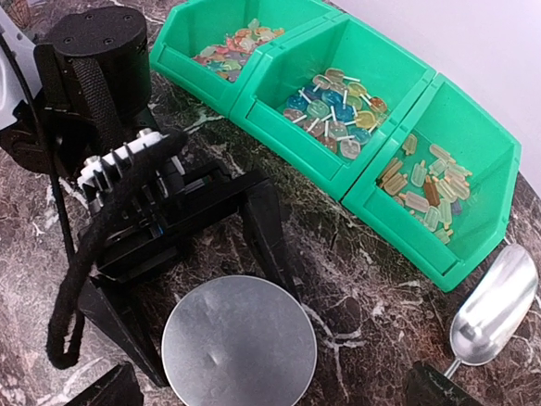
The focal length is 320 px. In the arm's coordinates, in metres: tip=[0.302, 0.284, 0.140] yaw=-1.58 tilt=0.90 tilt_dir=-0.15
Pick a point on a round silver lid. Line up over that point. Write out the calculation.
Round silver lid: pixel (239, 343)
Going straight down, the gripper lands at: (252, 377)
Offset right in the picture ≈ -0.006 m
Offset up in the picture ≈ 0.018 m
Picture right, in the arm's axes = (cos(yaw), sin(yaw)) = (cos(-1.58), sin(-1.58)) = (-0.009, -1.000)
Picture up, in the arm's axes = (-sin(yaw), cos(yaw)) = (1.000, -0.009)
Move = offset right × picture right + offset up × picture up = -0.006 × (-0.009, -1.000) + 0.018 × (1.000, -0.009) = (0.018, 0.006) m
Goal = tip + move = (0.302, 0.284) + (0.018, 0.006) = (0.320, 0.290) m
Length of the move = √(0.018² + 0.006²) = 0.019 m
Lined up already (within 0.02 m)? 0.019 < 0.02, so yes
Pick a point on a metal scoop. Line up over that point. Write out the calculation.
Metal scoop: pixel (488, 319)
Going straight down, the gripper lands at: (252, 377)
Offset right in the picture ≈ 0.203 m
Offset up in the picture ≈ 0.027 m
Picture right, in the arm's axes = (cos(yaw), sin(yaw)) = (cos(-1.58), sin(-1.58)) = (-0.009, -1.000)
Picture up, in the arm's axes = (-sin(yaw), cos(yaw)) = (1.000, -0.009)
Move = offset right × picture right + offset up × picture up = 0.203 × (-0.009, -1.000) + 0.027 × (1.000, -0.009) = (0.025, -0.203) m
Goal = tip + move = (0.302, 0.284) + (0.025, -0.203) = (0.327, 0.081) m
Length of the move = √(0.025² + (-0.203)²) = 0.205 m
Lined up already (within 0.02 m)? 0.205 ≥ 0.02, so no
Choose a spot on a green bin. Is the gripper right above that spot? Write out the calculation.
Green bin: pixel (445, 118)
Going straight down, the gripper lands at: (252, 377)
Offset right in the picture ≈ 0.207 m
Offset up in the picture ≈ 0.239 m
Picture right, in the arm's axes = (cos(yaw), sin(yaw)) = (cos(-1.58), sin(-1.58)) = (-0.009, -1.000)
Picture up, in the arm's axes = (-sin(yaw), cos(yaw)) = (1.000, -0.009)
Move = offset right × picture right + offset up × picture up = 0.207 × (-0.009, -1.000) + 0.239 × (1.000, -0.009) = (0.237, -0.209) m
Goal = tip + move = (0.302, 0.284) + (0.237, -0.209) = (0.539, 0.075) m
Length of the move = √(0.237² + (-0.209)²) = 0.316 m
Lined up (within 0.02 m)? 0.316 ≥ 0.02, so no
